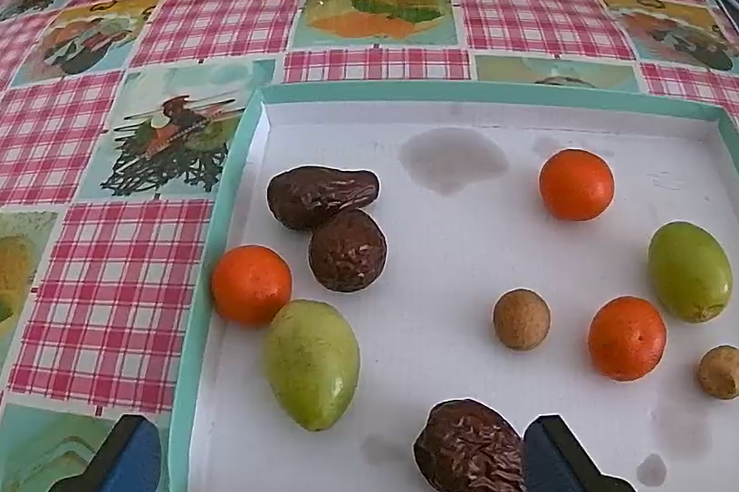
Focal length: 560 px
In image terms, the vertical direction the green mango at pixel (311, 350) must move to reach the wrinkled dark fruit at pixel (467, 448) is down.
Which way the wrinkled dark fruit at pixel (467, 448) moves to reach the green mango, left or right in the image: left.
